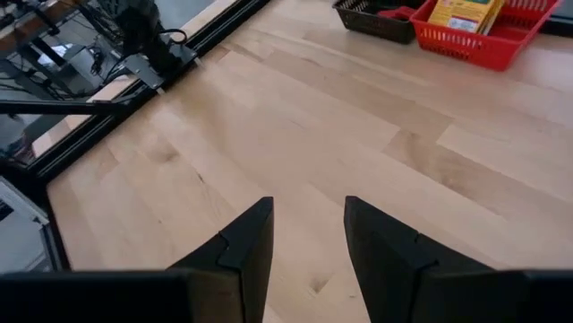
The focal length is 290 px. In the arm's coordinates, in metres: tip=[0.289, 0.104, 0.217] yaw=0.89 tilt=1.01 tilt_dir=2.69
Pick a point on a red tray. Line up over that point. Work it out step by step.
Red tray: pixel (490, 50)
Going straight down, the gripper lands at: (373, 305)
Gap right in the picture ≈ 0.204 m
Gap up in the picture ≈ 0.294 m
Picture right, in the arm's axes = (cos(yaw), sin(yaw)) = (cos(0.89), sin(0.89)) = (0.629, 0.777)
Picture up, in the arm's axes = (-sin(yaw), cos(yaw)) = (-0.777, 0.629)
Move = gap right × picture right + gap up × picture up = 0.204 × (0.629, 0.777) + 0.294 × (-0.777, 0.629) = (-0.100, 0.343) m
New position = tip + move = (0.289, 0.104) + (-0.100, 0.343) = (0.189, 0.447) m
Distance to move = √((-0.100)² + 0.343²) = 0.357 m
Lined up before moving (within 0.02 m)? 0.357 ≥ 0.02, so no
